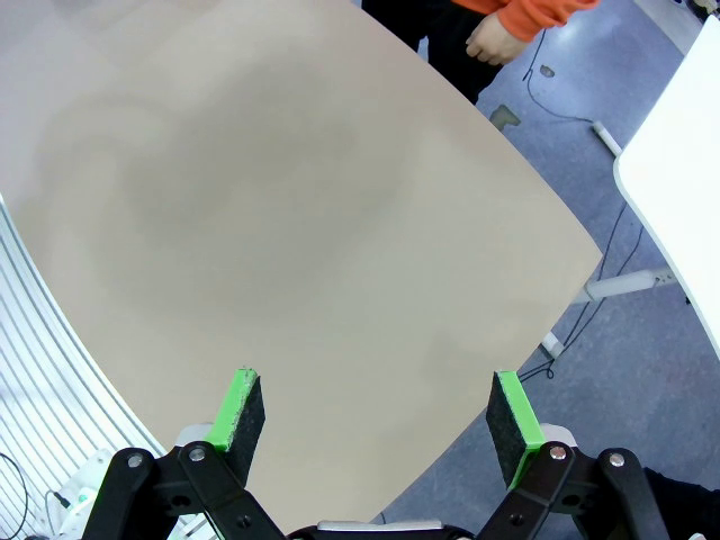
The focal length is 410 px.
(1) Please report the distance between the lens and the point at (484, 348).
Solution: 48.1 centimeters
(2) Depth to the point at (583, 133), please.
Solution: 162.5 centimeters
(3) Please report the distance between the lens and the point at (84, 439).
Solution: 51.9 centimeters
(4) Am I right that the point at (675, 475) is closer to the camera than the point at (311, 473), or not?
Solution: no
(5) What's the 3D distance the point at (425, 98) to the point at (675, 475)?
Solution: 215.1 centimeters
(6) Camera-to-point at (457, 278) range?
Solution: 48.9 centimeters
